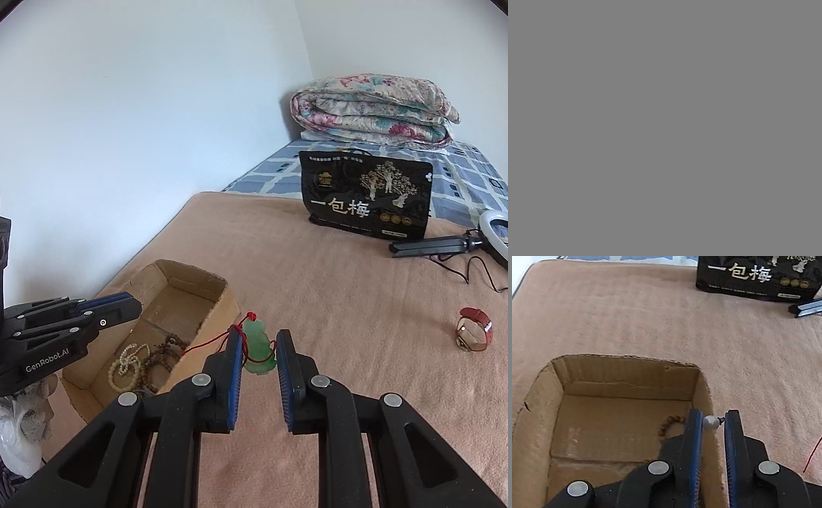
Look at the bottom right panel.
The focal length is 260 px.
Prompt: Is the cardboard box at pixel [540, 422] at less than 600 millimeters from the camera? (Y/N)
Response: Y.

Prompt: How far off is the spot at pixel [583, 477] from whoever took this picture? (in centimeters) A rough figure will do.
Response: About 24 centimeters.

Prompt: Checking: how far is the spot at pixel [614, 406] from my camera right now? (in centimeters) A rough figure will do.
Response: About 29 centimeters.

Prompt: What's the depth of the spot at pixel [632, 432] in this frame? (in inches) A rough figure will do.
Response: About 11 inches.

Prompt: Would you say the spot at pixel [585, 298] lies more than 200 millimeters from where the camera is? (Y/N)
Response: Y.

